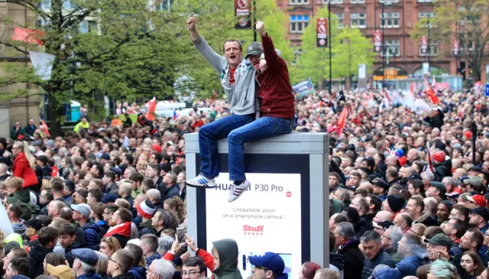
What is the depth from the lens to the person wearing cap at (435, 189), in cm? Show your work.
Opposite edges: (426, 191), (446, 191)
Real size across the view ≈ 29.9 cm
Size in pixels = 446 - 426 = 20 px
Focal length ≈ 820 px
Distance = focal length × real size / size in pixels = 820 × 29.9 / 20 = 1225.9 cm
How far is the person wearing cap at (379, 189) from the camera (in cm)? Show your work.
Opposite edges: (371, 181), (387, 194)
Real size across the view ≈ 32.3 cm
Size in pixels = √((387 - 371)² + (194 - 181)²) = 21 px
Distance = focal length × real size / size in pixels = 820 × 32.3 / 21 = 1261.2 cm
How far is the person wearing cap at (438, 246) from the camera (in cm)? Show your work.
Opposite edges: (427, 251), (451, 239)
Real size across the view ≈ 27.5 cm
Size in pixels = √((451 - 427)² + (251 - 239)²) = 27 px
Distance = focal length × real size / size in pixels = 820 × 27.5 / 27 = 835.2 cm
